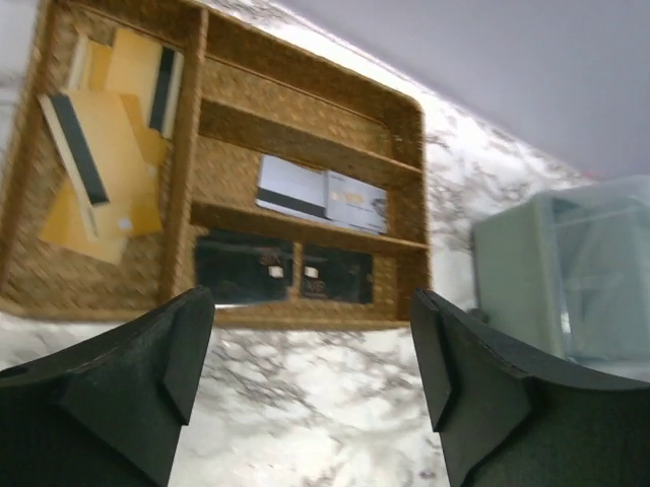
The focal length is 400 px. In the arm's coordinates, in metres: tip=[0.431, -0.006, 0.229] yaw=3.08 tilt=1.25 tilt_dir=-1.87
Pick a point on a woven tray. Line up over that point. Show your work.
Woven tray: pixel (258, 95)
Spot straight below the gripper: (166, 335)
Error right in the image ~ 0.057 m
Error up in the image ~ 0.239 m
Image right, in the arm's axes = (cos(yaw), sin(yaw)) = (cos(3.08), sin(3.08)) = (-0.998, 0.062)
Image up, in the arm's axes = (-sin(yaw), cos(yaw)) = (-0.062, -0.998)
Move = error right * image right + error up * image up = 0.057 * (-0.998, 0.062) + 0.239 * (-0.062, -0.998) = (-0.072, -0.235) m
Goal = tip + move = (0.431, -0.006) + (-0.072, -0.235) = (0.359, -0.241) m
Distance to move = sqrt((-0.072)**2 + (-0.235)**2) = 0.246 m
Lined up to begin with (within 0.02 m)? 0.246 >= 0.02, so no
